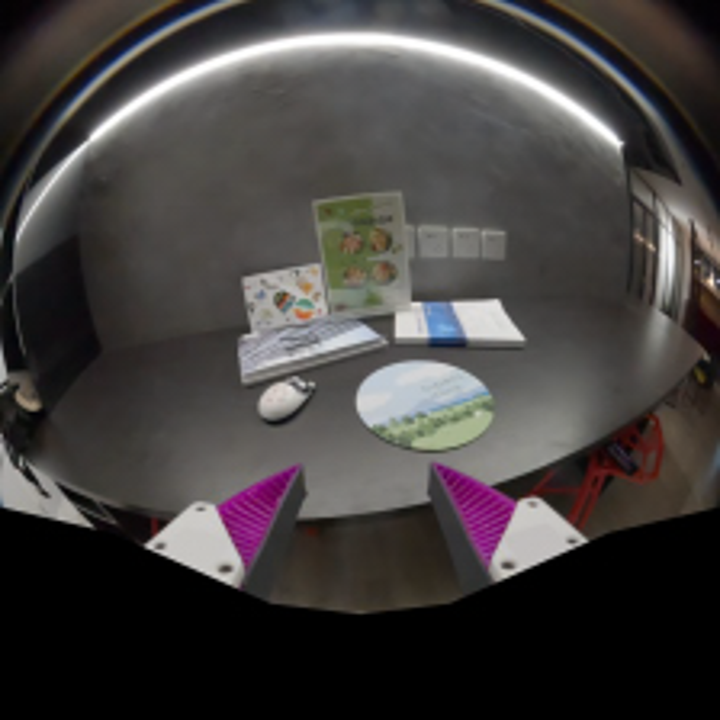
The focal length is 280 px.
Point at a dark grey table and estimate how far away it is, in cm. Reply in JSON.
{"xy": [194, 413], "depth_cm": 42.6}
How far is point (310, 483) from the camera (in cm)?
30.2
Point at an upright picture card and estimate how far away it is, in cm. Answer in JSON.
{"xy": [361, 249], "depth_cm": 64.9}
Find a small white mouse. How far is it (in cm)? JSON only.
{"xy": [284, 400], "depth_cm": 40.6}
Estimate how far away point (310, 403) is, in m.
0.442
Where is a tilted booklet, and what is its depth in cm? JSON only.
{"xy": [303, 345], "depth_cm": 60.0}
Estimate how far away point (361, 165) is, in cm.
60.9
